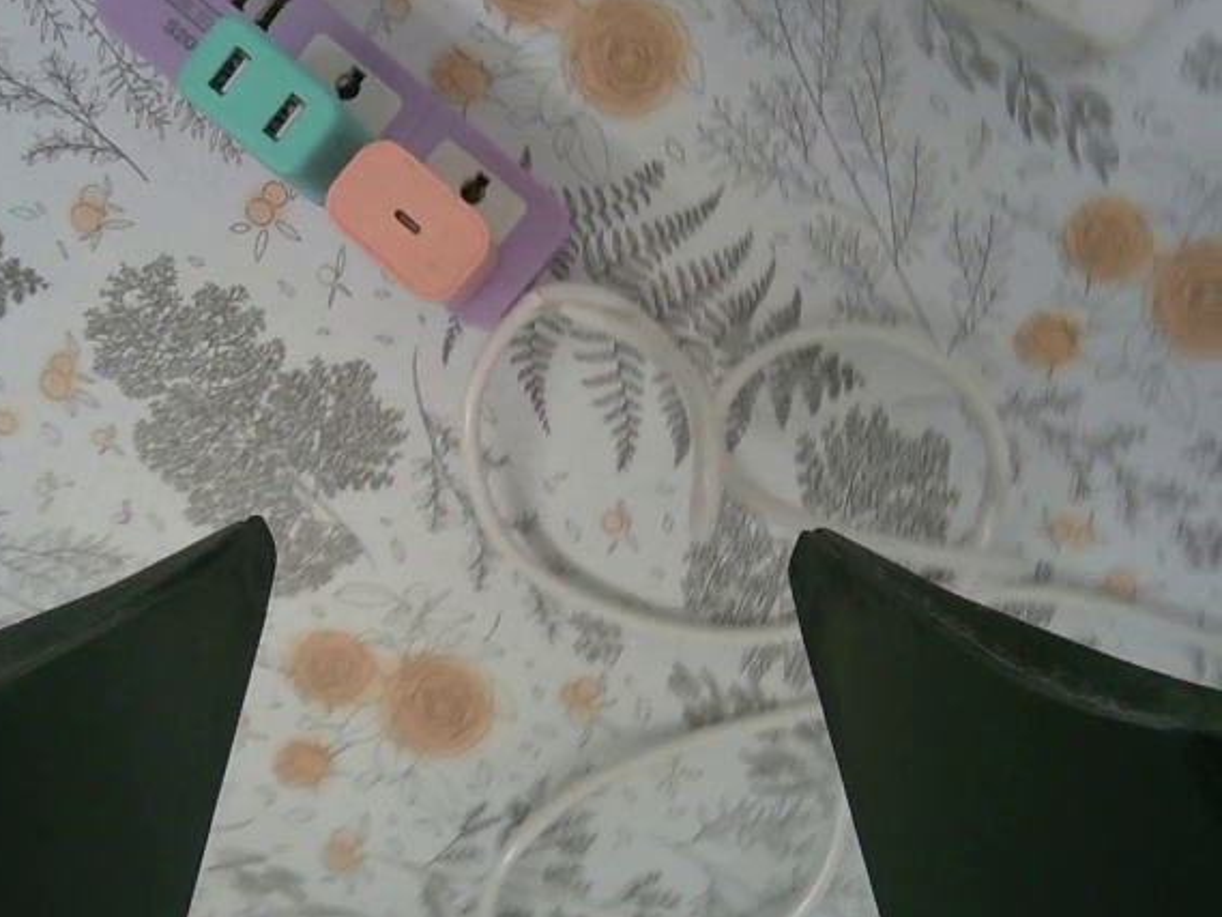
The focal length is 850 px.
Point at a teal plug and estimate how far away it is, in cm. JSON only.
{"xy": [250, 89], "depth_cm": 21.3}
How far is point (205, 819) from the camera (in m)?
0.121
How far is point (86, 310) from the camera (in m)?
0.296
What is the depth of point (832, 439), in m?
0.296
